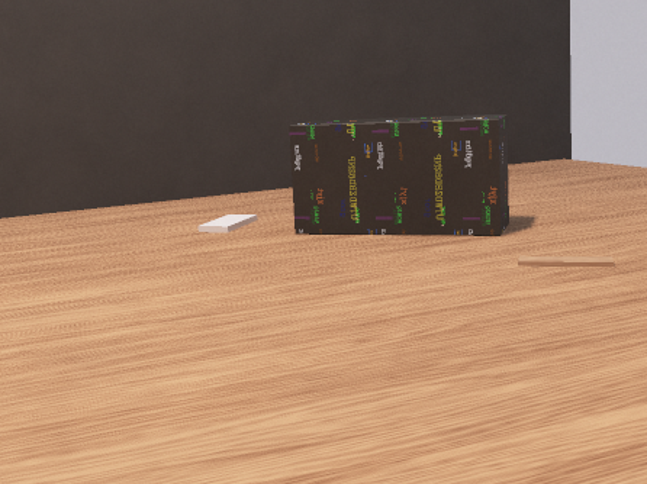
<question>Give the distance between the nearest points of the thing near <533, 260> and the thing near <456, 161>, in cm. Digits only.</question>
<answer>9.3</answer>
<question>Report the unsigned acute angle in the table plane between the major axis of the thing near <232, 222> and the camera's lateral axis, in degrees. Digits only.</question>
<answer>70</answer>
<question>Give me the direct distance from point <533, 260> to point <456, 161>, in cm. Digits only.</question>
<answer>13.5</answer>
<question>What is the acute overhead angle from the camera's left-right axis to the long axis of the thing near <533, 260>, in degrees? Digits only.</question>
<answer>15</answer>
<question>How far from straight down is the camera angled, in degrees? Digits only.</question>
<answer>79</answer>
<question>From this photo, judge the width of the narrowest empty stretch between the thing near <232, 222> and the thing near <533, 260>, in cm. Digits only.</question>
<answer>28.0</answer>
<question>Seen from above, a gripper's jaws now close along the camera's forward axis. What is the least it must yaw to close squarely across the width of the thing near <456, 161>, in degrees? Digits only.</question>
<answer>18</answer>
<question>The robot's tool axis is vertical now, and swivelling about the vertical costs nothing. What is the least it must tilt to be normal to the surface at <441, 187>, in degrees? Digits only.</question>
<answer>90</answer>
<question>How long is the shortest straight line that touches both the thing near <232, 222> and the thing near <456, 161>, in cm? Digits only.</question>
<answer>6.4</answer>
